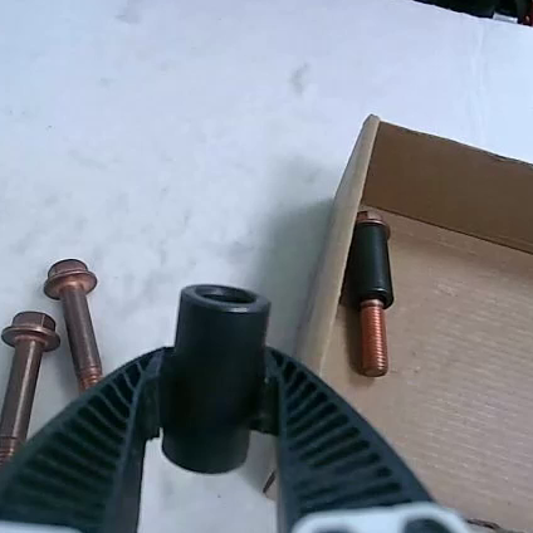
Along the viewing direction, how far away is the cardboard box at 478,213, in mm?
260 millimeters.

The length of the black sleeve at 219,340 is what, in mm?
42 millimeters.

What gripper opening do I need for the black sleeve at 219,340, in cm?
2.3 centimeters.

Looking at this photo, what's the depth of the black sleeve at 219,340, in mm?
118 millimeters.

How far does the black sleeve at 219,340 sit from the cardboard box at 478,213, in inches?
7.4 inches.

